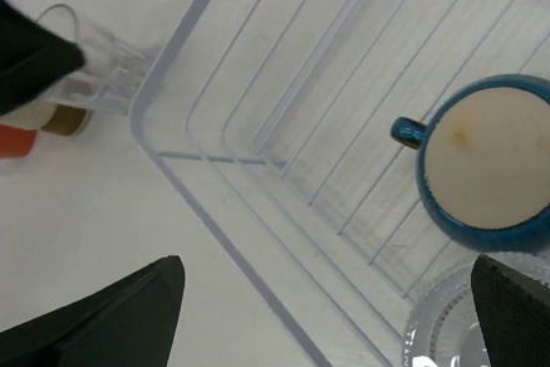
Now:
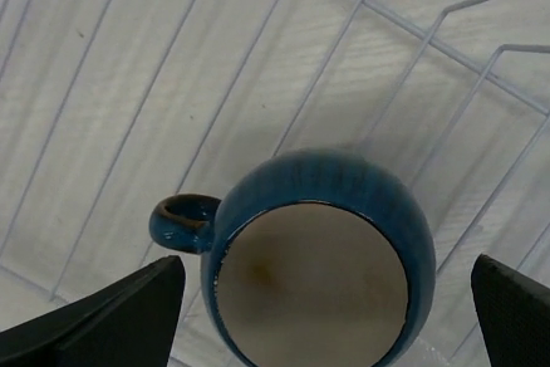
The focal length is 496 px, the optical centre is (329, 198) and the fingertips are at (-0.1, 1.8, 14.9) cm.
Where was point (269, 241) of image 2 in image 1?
[469, 113]
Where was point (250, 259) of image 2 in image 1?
[454, 127]
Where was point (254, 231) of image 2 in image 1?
[460, 107]
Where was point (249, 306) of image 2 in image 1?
[447, 159]
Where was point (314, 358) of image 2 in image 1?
[487, 206]
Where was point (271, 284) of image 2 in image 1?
[465, 145]
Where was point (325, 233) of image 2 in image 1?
[510, 108]
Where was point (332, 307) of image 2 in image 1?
[507, 165]
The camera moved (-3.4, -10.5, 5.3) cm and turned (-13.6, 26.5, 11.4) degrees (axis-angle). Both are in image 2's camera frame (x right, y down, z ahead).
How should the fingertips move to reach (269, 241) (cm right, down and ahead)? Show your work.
Match in image 1: (469, 113)
Lens distortion: small
With the camera's turn undone = (469, 113) rotated by (13.6, -26.5, -11.4) degrees = (203, -20)
Parallax in y = -20 - 241 = -261 px
Pixels from centre = -20 - 198 = -218 px
Depth = (focal length * move down - pixels from centre * move ahead) / parallax = (496 * (-10.5) - (-218) * 5.3) / (-261) = (-5208 - (-1155.4)) / (-261) = -4052.6 / (-261) = 15.5 cm
Right of the camera = (x - centre x) * depth / focal length = (269 - 329) * 15.5 / 496 = -1.9 cm
Down from the camera = (y - centre y) * depth / focal length = (241 - 198) * 15.5 / 496 = 1.3 cm
Offset = (right, down, depth) - fingertips = (-1.9, 1.3, 15.5) - (-0.1, 1.8, 14.9) = (-1.8, -0.5, 0.6) cm
Would closing now pinch that exact spot? maybe
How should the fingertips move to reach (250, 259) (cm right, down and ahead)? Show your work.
Match in image 1: (454, 127)
Lens distortion: small
With the camera's turn undone = (454, 127) rotated by (13.6, -26.5, -11.4) degrees = (191, -3)
Parallax in y = -3 - 259 = -262 px
Pixels from centre = -3 - 198 = -201 px
Depth = (focal length * move down - pixels from centre * move ahead) / parallax = (496 * (-10.5) - (-201) * 5.3) / (-262) = (-5208 - (-1065.3)) / (-262) = -4142.7 / (-262) = 15.8 cm
Right of the camera = (x - centre x) * depth / focal length = (250 - 329) * 15.8 / 496 = -2.5 cm
Down from the camera = (y - centre y) * depth / focal length = (259 - 198) * 15.8 / 496 = 1.9 cm
Offset = (right, down, depth) - fingertips = (-2.5, 1.9, 15.8) - (-0.1, 1.8, 14.9) = (-2.4, 0.1, 0.9) cm
Would closing now pinch that exact spot? maybe
